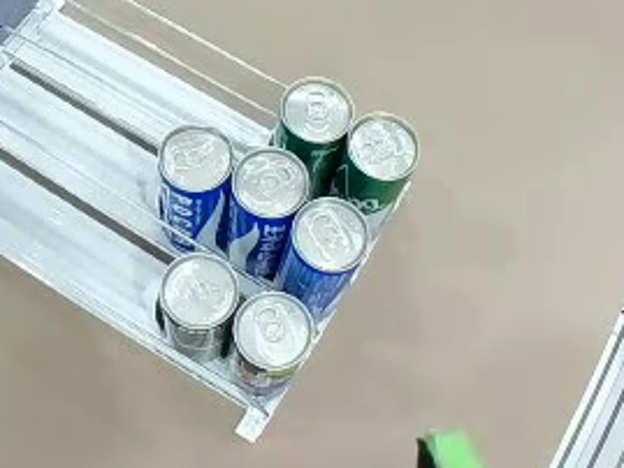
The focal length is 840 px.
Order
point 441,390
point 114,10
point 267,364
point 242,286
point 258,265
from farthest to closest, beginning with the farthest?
1. point 114,10
2. point 441,390
3. point 258,265
4. point 242,286
5. point 267,364

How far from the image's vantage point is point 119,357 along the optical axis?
2.086 feet

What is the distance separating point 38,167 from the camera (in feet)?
2.21

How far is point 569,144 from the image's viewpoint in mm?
762

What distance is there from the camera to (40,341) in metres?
0.63

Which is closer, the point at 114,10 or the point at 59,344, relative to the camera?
the point at 59,344

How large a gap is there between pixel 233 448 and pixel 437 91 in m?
0.37

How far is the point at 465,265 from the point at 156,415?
0.28 meters

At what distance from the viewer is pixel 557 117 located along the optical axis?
2.526 ft

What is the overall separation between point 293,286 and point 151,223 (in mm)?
151

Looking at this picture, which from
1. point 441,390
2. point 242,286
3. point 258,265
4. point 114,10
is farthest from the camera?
point 114,10

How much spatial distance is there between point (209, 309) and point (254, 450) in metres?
0.15

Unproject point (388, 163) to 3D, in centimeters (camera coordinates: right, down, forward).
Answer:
(5.2, -4.8, 56.5)

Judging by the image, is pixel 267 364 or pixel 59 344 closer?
pixel 267 364

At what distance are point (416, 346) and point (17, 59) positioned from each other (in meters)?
0.43

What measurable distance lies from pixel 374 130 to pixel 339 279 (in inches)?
4.14

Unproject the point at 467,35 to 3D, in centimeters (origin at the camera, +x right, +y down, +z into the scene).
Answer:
(15.3, -18.9, 78.6)

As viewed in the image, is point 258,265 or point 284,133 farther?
point 258,265

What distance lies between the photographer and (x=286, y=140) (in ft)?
1.90

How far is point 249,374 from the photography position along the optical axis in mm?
554

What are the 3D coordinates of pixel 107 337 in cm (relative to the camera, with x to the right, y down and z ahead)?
(-15.9, 8.2, 64.0)

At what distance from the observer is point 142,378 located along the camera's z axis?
63.3cm

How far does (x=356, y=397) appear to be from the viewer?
653 mm
